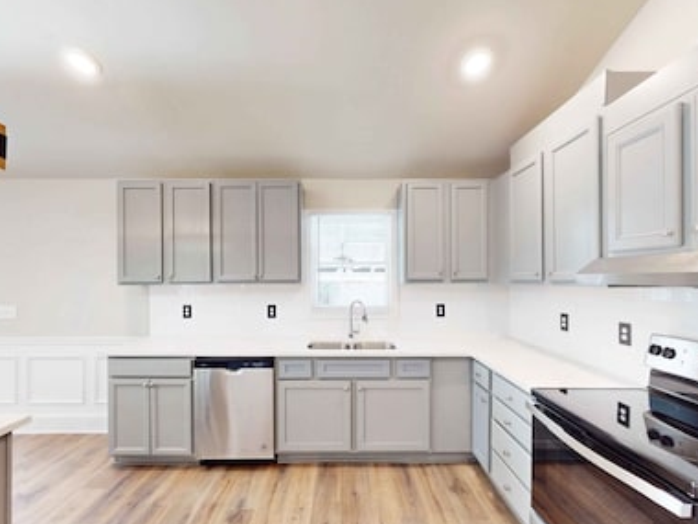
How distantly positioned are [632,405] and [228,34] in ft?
9.18

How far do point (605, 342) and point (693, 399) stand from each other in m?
0.85

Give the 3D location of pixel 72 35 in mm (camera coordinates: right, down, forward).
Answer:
(-1610, -1310, 2968)

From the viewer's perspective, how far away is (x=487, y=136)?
386 cm

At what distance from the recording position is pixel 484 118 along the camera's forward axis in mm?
3660

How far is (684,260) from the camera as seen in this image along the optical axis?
5.36ft

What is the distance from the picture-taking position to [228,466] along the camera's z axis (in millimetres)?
3678

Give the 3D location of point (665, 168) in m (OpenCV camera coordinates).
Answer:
(1.13, -0.33, 1.83)

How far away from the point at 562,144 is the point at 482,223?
1.35 metres

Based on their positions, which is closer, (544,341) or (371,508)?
(371,508)

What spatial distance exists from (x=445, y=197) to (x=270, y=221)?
4.60 ft

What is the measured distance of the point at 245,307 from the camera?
4361mm

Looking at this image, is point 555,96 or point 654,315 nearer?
point 654,315

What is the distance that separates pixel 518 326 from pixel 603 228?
1.93 meters

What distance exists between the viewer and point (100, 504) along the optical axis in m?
3.06

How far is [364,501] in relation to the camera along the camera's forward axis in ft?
10.1

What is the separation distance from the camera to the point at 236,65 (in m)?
3.18

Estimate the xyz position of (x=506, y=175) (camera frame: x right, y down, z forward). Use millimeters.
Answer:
(1198, -654, 3899)

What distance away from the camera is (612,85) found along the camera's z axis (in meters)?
2.31

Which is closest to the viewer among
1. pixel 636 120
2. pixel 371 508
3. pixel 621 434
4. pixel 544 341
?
pixel 621 434

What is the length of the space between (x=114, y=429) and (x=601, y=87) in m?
3.72

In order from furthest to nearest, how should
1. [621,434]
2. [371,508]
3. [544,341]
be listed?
[544,341] → [371,508] → [621,434]

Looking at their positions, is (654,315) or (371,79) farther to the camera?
(371,79)
